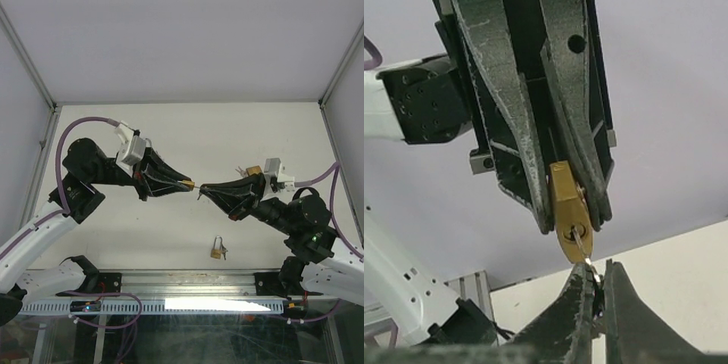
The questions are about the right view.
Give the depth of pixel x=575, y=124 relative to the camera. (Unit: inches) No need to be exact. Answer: 7
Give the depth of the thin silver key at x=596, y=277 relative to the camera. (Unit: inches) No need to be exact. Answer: 5
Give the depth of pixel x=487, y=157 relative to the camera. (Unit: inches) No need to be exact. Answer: 9
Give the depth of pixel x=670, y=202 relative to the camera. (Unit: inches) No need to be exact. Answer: 35
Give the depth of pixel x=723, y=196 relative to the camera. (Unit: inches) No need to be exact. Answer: 36
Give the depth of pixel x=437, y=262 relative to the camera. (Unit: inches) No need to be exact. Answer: 33
